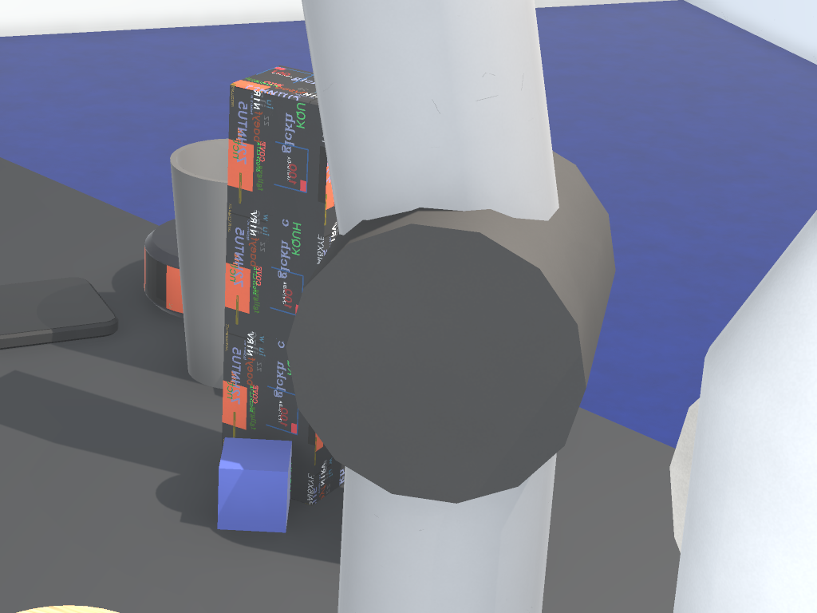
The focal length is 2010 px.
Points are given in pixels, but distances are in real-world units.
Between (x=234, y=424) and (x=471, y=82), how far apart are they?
356mm

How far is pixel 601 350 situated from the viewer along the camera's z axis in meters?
2.850

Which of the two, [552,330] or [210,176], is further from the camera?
[210,176]

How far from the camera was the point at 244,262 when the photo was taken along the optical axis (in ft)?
2.879

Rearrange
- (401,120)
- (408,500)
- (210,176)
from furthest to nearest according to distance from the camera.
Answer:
(210,176), (408,500), (401,120)

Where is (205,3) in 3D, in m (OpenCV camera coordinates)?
(-0.438, -0.653, 4.327)

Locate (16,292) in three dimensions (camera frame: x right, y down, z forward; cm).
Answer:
(-21.3, -0.8, 108.8)

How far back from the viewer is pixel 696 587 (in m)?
0.499

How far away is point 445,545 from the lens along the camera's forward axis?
0.642m

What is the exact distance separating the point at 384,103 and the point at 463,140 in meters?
0.026

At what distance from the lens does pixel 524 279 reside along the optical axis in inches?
23.11

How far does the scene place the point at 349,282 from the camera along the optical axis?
1.961 ft

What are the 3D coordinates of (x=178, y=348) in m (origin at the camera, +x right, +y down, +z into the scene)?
(-0.121, 0.022, 1.053)

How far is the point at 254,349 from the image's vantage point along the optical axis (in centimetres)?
89.0

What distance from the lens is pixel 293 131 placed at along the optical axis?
2.763ft

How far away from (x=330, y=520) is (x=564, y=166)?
27.8 cm

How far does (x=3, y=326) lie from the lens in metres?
1.045

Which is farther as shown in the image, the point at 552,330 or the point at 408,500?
the point at 408,500

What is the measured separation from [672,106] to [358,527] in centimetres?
339.8

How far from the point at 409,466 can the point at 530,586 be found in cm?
7.6

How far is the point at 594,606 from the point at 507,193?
0.934ft

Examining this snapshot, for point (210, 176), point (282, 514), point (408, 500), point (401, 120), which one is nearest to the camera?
point (401, 120)
